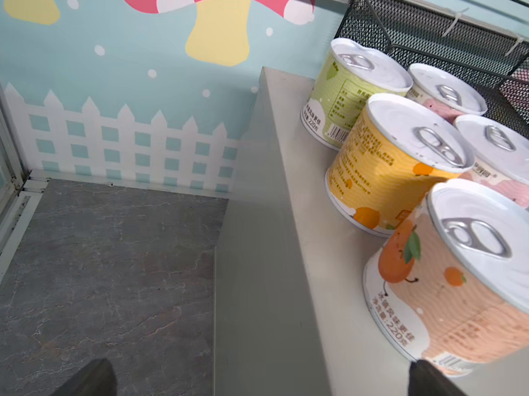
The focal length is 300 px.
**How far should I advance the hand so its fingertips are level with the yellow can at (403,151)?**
4.1 inches.

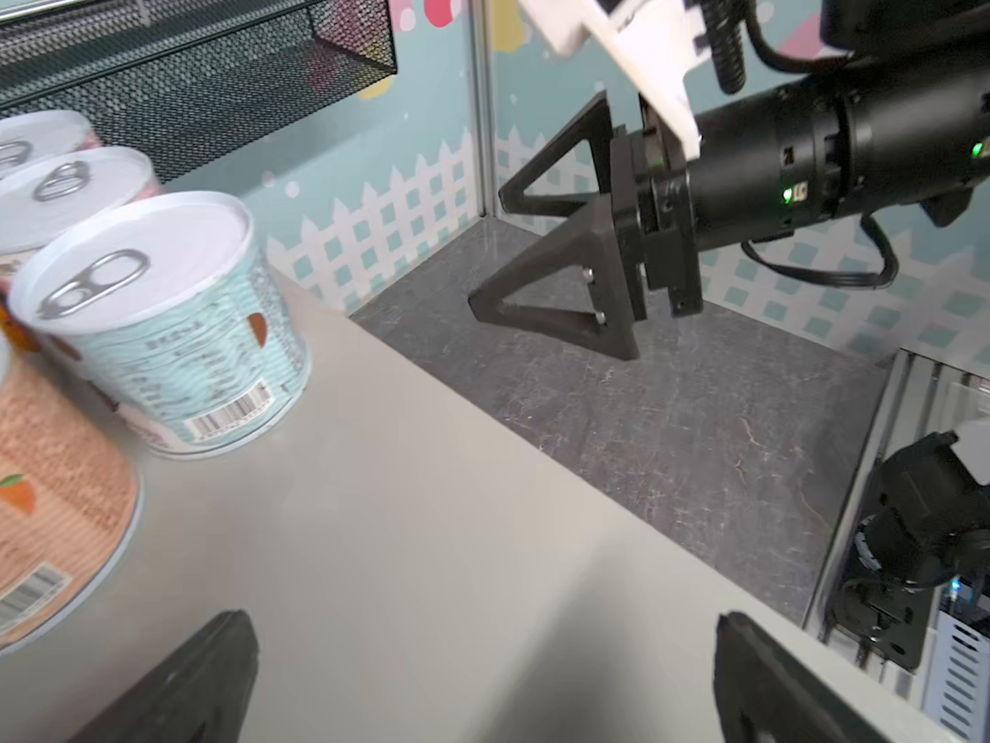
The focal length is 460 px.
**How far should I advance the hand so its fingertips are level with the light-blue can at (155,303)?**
2.9 inches.

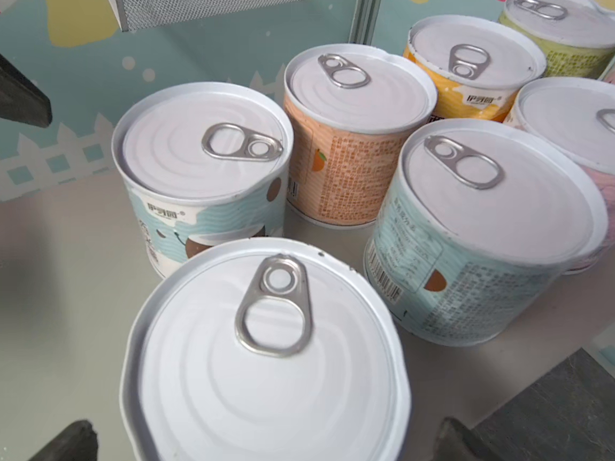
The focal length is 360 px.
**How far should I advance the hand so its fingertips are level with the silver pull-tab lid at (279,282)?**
1.6 inches.

